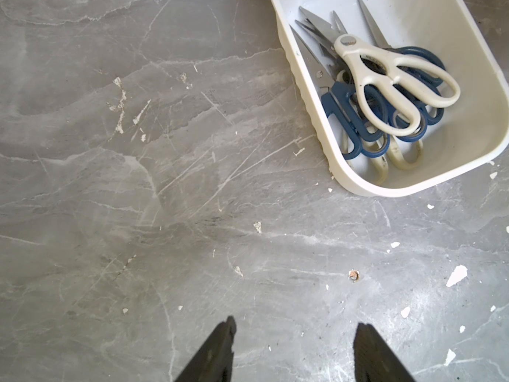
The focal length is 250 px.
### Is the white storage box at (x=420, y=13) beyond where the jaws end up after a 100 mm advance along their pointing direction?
Yes.

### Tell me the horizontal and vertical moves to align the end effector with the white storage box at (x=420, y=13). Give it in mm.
142 mm right and 135 mm up.

